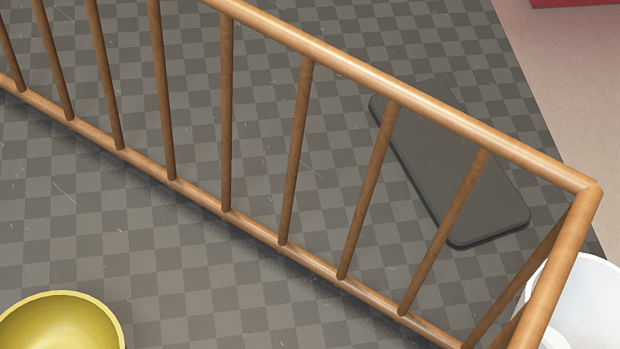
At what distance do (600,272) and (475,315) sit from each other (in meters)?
0.089

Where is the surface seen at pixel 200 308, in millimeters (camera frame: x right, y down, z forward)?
(-70, 86, 458)

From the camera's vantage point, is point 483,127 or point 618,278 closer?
point 483,127

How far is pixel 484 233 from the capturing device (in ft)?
1.643

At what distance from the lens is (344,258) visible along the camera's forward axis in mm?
442

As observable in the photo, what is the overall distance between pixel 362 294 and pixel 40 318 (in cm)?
20.0

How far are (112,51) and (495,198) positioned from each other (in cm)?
31.8

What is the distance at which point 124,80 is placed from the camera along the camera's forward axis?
0.555m

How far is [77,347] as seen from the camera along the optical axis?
432 mm

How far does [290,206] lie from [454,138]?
0.563 ft

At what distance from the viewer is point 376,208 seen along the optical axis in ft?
1.683

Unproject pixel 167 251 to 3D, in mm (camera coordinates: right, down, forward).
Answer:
(-95, 52, 478)

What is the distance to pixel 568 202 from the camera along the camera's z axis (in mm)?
533

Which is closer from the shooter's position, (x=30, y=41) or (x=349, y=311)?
(x=349, y=311)

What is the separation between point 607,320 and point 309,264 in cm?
18.7

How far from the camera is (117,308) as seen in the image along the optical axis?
0.452 metres

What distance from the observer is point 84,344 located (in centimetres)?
43.3

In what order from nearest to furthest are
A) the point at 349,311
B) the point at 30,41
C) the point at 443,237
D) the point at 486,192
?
the point at 443,237
the point at 349,311
the point at 486,192
the point at 30,41

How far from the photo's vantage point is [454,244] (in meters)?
0.496

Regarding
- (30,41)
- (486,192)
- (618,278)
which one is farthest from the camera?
(30,41)

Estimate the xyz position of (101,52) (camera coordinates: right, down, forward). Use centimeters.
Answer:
(-12.4, -7.2, 42.3)

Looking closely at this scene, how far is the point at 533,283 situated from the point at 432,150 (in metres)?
0.151

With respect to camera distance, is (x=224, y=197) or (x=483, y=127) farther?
(x=224, y=197)
